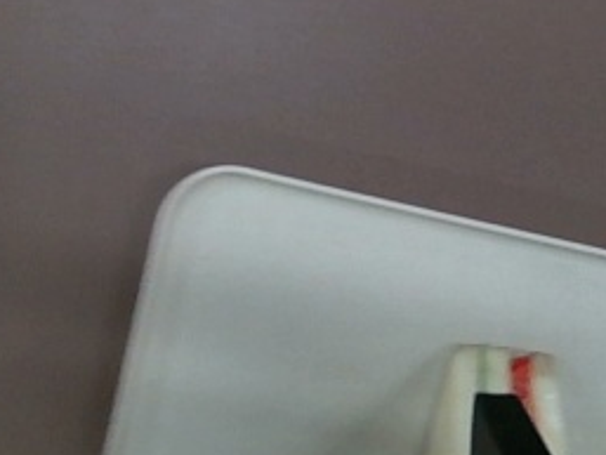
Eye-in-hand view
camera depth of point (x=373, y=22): 43.4 centimetres.
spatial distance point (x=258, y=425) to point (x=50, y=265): 12.6 centimetres.
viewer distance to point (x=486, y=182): 44.6 centimetres.
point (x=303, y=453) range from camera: 45.8 centimetres.
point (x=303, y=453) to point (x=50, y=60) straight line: 22.5 centimetres.
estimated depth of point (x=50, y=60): 43.0 centimetres.
